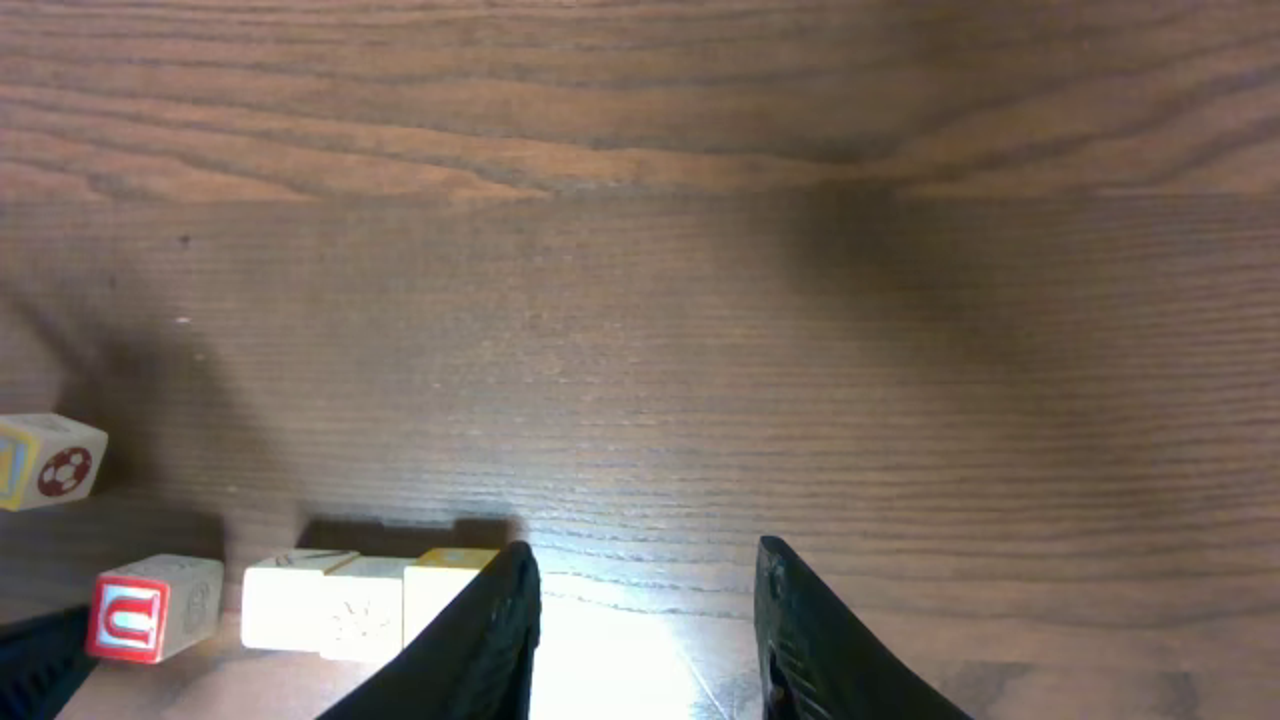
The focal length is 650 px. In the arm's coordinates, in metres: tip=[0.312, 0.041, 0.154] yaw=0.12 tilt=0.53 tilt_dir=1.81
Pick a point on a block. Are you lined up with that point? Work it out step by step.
Block: pixel (157, 597)
Spot straight below the gripper: (665, 483)
Error right in the picture ~ -0.186 m
Error up in the picture ~ -0.041 m
Picture right, in the arm's axes = (cos(yaw), sin(yaw)) = (cos(0.12), sin(0.12)) = (0.993, 0.120)
Picture up, in the arm's axes = (-sin(yaw), cos(yaw)) = (-0.120, 0.993)
Move = error right * picture right + error up * picture up = -0.186 * (0.993, 0.120) + (-0.041) * (-0.120, 0.993) = (-0.180, -0.063) m
New position = tip + move = (0.312, 0.041) + (-0.180, -0.063) = (0.132, -0.022) m
Distance to move = sqrt((-0.180)**2 + (-0.063)**2) = 0.191 m
Lined up (within 0.02 m)? 0.191 >= 0.02, so no
